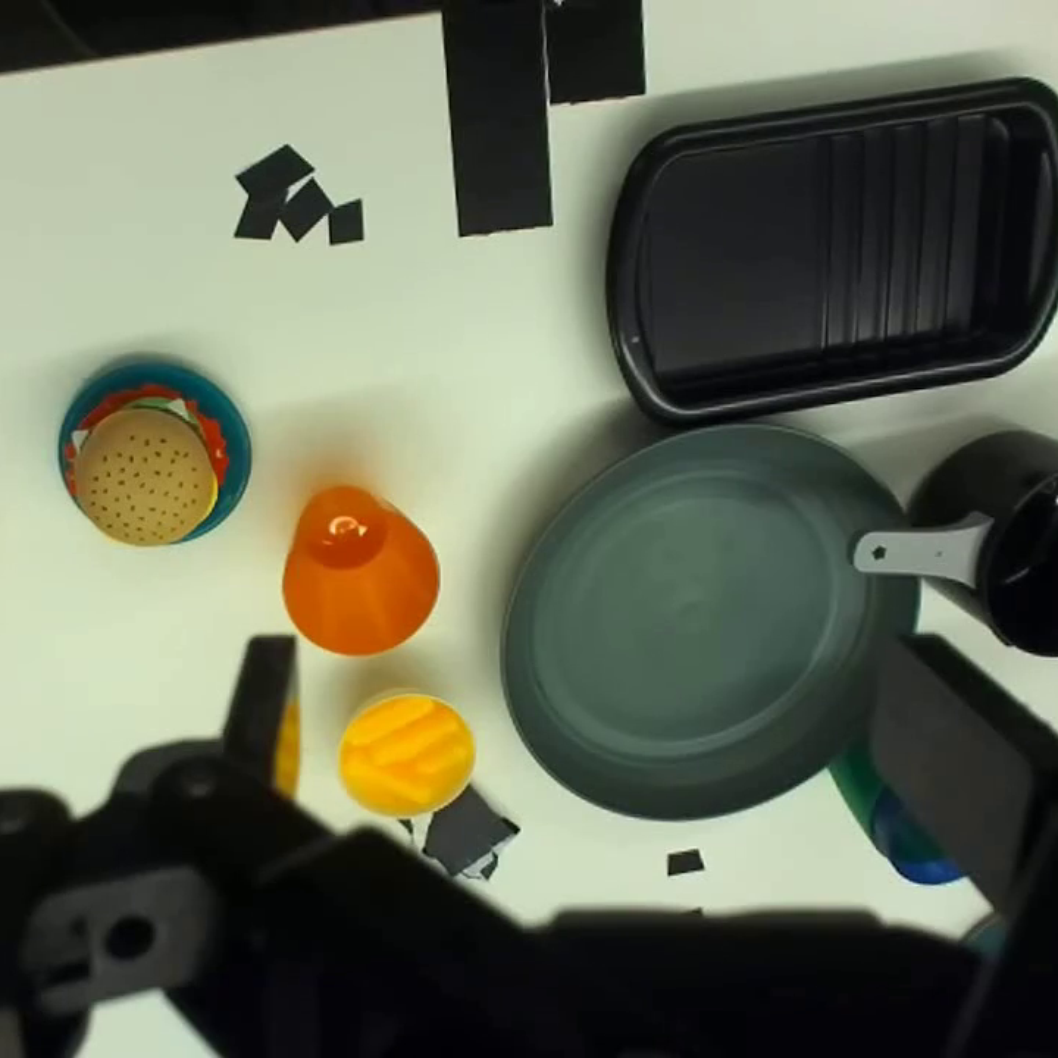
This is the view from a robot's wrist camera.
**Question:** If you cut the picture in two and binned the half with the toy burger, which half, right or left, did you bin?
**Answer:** left

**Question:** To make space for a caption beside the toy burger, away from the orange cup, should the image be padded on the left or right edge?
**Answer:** left

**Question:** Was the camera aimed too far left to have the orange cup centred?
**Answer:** no

